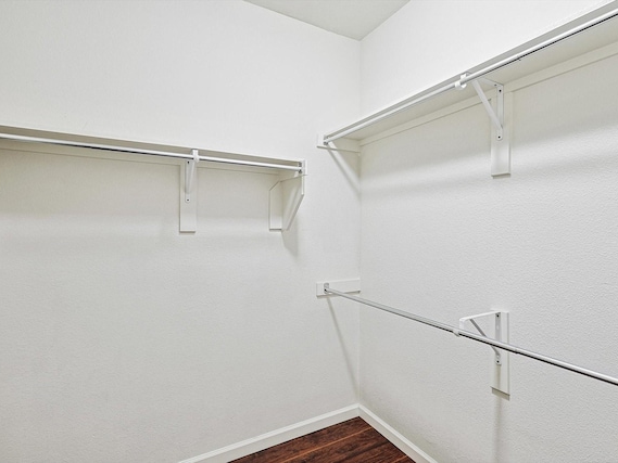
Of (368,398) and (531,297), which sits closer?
(531,297)

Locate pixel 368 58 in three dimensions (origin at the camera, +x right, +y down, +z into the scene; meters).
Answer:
(0.37, -1.08, 2.07)

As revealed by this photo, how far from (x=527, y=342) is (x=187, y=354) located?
4.86 feet

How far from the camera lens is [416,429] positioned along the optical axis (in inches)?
67.7

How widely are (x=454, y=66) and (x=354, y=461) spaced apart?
6.50ft

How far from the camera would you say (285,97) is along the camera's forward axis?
1.89 meters

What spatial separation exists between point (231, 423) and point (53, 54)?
74.3 inches

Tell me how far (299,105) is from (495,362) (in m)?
1.60

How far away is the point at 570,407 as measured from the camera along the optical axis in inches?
44.2

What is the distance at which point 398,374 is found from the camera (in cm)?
184

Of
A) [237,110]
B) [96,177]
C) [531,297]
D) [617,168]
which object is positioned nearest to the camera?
[617,168]

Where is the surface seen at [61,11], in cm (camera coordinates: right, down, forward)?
(-103, -92, 140)

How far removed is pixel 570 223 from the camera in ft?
3.71

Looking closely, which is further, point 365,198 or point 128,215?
point 365,198

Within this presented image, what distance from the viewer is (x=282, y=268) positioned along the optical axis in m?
1.89

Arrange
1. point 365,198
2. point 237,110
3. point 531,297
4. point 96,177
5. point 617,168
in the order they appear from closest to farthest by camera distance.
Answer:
point 617,168 → point 531,297 → point 96,177 → point 237,110 → point 365,198

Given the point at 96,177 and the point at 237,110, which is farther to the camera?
the point at 237,110

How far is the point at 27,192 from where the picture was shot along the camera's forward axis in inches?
53.7

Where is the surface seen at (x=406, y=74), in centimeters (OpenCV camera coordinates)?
(53, -85, 180)

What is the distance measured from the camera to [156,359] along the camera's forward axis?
1588mm

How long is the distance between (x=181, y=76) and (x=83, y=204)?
0.75 meters

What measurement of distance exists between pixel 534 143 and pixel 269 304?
4.65 ft

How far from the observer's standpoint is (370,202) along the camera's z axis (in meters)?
2.04
